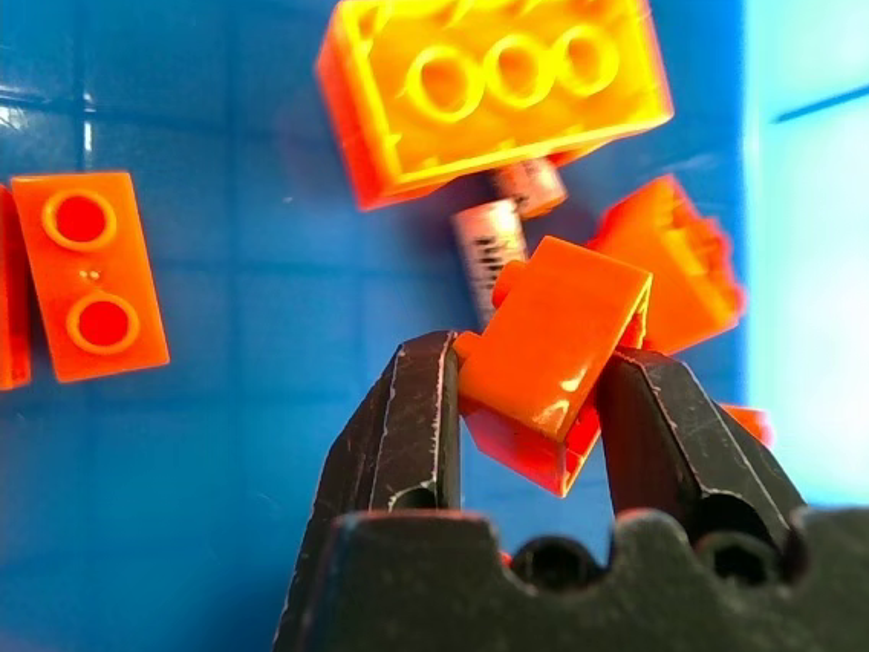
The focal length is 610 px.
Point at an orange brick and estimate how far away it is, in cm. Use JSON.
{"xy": [80, 218], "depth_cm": 9.6}
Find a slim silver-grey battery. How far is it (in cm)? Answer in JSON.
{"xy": [491, 241], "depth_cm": 13.5}
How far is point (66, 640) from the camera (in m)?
0.11
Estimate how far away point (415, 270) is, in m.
0.14
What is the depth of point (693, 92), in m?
0.18
